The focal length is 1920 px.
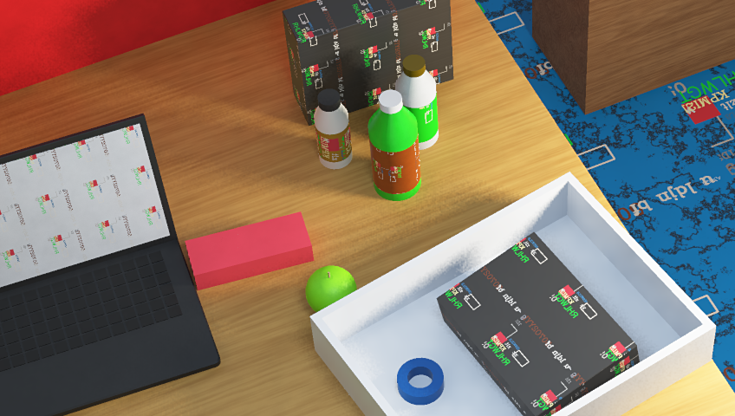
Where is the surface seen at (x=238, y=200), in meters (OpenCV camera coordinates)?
(-0.175, -0.010, 2.608)

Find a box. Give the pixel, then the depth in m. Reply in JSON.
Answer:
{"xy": [363, 47], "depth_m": 2.602}

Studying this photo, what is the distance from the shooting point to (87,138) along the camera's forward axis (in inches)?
96.24

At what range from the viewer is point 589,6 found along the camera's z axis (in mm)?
3534

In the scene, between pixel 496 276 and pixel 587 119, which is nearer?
pixel 496 276

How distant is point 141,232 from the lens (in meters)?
2.537

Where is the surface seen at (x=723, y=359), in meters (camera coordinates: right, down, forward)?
(0.632, 0.268, 3.401)

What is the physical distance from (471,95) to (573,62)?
1067 millimetres

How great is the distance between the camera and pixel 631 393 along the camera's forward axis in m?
2.333

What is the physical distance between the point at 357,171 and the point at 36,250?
17.66 inches

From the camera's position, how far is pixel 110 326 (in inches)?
97.48

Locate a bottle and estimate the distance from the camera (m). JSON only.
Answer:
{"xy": [419, 98], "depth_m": 2.562}

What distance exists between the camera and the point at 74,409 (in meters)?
2.405

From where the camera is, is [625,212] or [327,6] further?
[625,212]

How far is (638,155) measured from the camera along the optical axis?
12.150ft

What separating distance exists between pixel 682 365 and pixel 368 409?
0.390 m

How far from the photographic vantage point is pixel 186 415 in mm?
2398

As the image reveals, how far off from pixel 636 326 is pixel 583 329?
11.9 centimetres

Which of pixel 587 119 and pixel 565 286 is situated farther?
pixel 587 119
